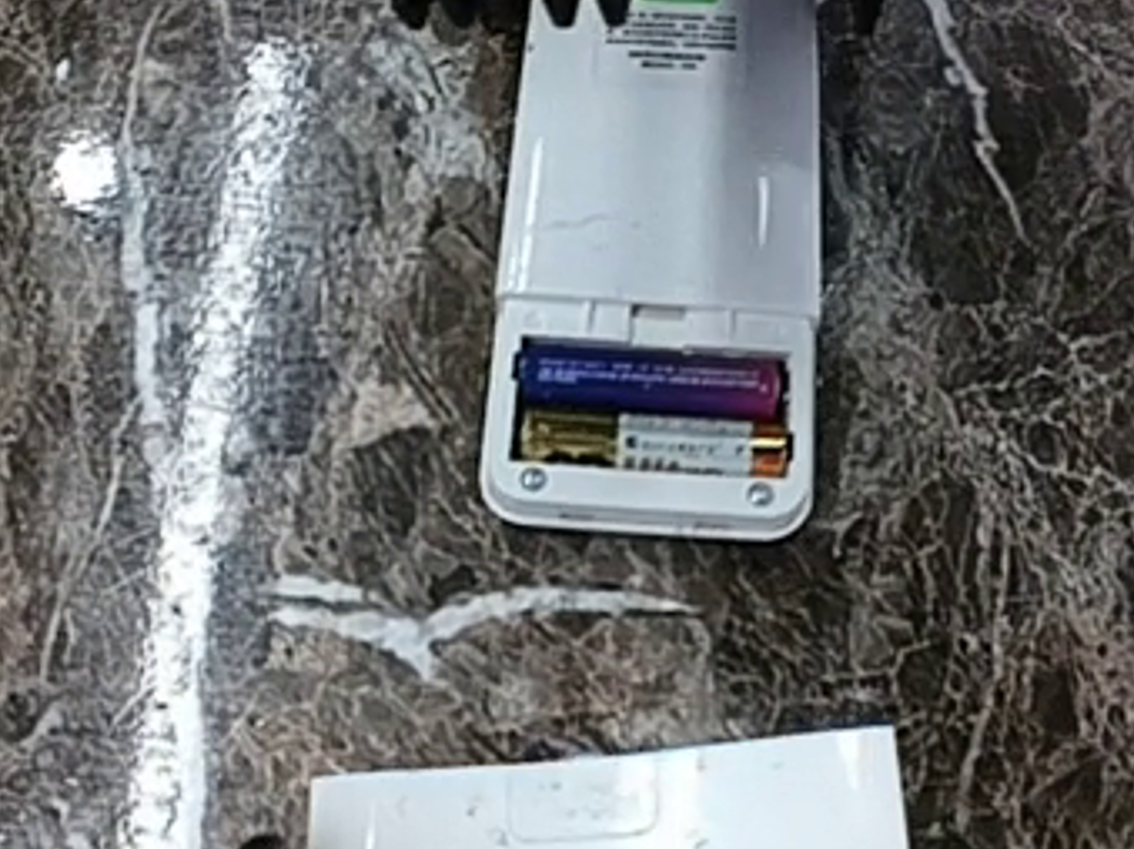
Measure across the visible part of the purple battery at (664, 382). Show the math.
Physical span: about 4.3 cm
Endpoints: (516, 372), (783, 390)
Apparent span = sqrt((783 - 516)^2 + (390 - 372)^2) = 268 px
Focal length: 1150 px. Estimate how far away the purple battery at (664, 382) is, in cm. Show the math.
Distance = focal length * physical span / apparent span = 1150 * 4.3 / 268 = 18.5 cm
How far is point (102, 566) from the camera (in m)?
0.189
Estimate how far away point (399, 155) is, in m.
0.218
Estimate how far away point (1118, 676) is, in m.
0.184
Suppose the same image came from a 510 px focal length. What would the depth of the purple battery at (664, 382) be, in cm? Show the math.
Distance = focal length * physical span / apparent span = 510 * 4.3 / 268 = 8.2 cm
